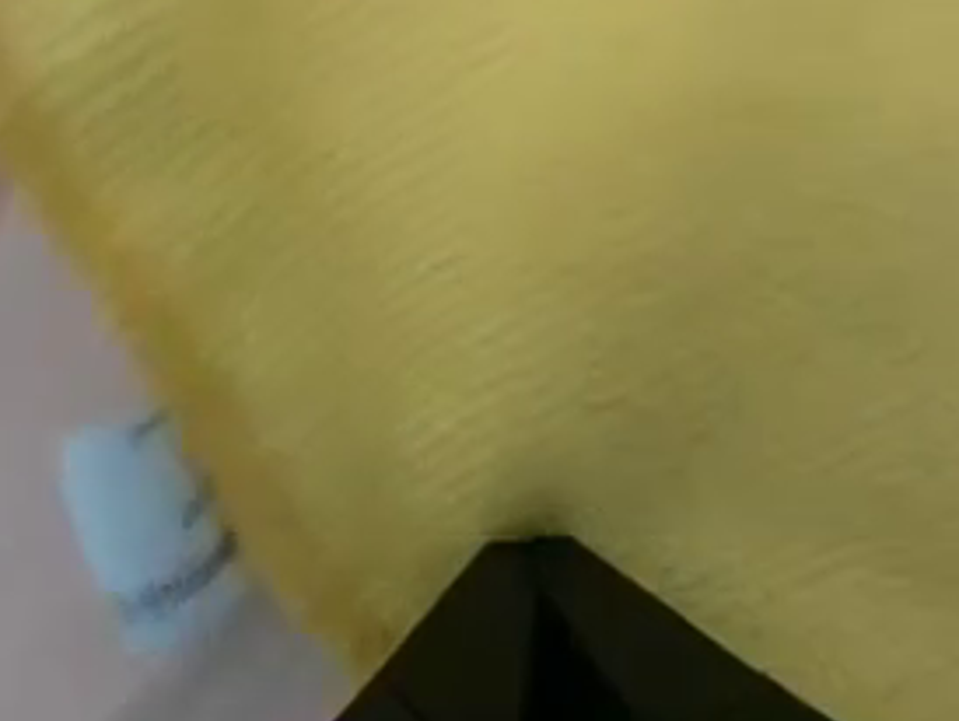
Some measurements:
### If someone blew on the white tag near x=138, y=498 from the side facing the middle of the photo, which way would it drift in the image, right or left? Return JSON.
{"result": "left"}

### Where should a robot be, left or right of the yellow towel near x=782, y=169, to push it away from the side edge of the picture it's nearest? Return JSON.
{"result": "right"}

